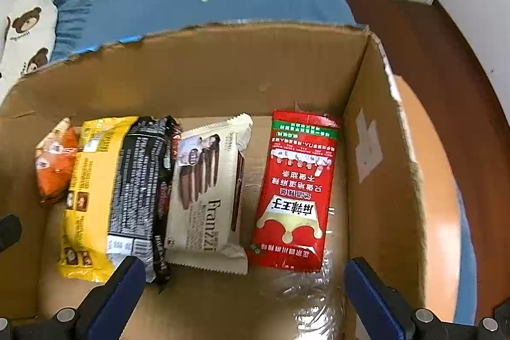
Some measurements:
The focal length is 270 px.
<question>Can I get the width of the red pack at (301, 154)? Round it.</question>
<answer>Probably around 5 cm.</answer>
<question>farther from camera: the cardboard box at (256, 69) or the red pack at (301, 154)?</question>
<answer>It would be the red pack.</answer>
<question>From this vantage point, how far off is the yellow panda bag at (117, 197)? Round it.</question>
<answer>I'd say 20 cm.</answer>
